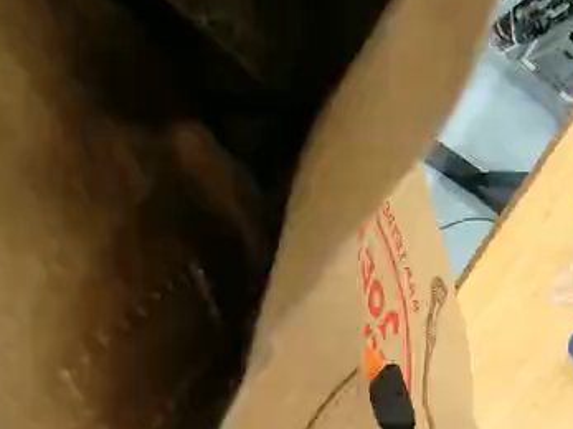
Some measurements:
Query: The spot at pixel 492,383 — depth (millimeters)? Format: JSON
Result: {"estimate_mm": 500}
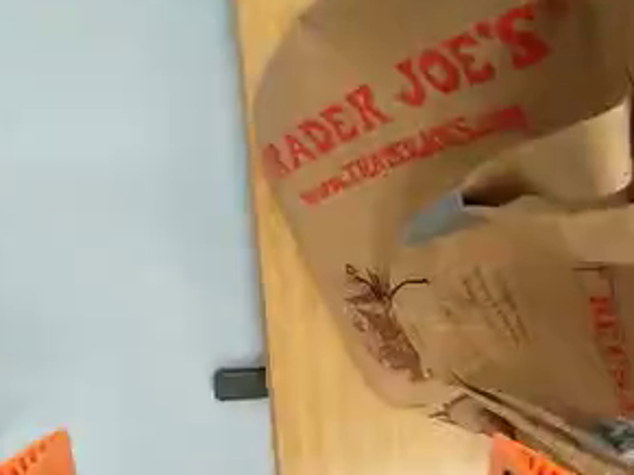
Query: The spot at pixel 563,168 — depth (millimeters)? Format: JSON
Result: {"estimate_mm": 174}
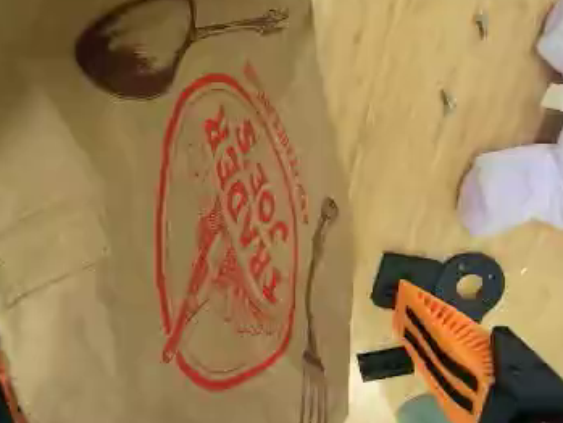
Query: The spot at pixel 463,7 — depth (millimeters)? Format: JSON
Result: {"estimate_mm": 359}
